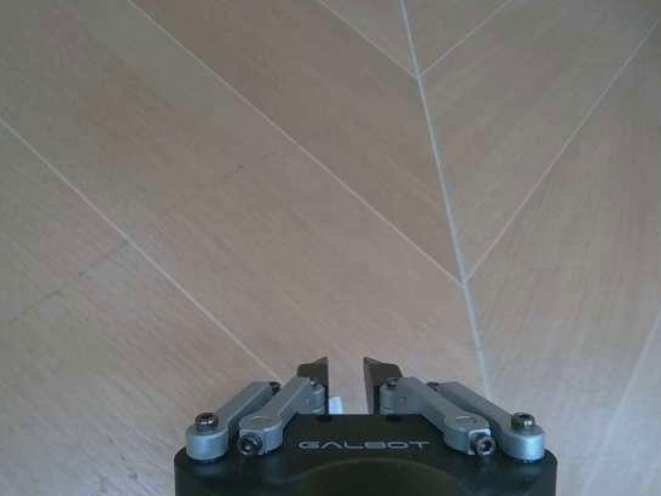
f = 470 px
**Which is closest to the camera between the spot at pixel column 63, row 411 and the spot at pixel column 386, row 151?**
spot at pixel column 63, row 411

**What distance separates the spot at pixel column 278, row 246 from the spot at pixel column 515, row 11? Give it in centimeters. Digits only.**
39

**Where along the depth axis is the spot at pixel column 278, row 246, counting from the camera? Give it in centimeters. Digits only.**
32

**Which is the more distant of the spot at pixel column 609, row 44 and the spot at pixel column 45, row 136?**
spot at pixel column 609, row 44

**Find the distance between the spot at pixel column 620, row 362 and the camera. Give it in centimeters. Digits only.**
35

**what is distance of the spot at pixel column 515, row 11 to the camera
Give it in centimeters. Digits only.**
51

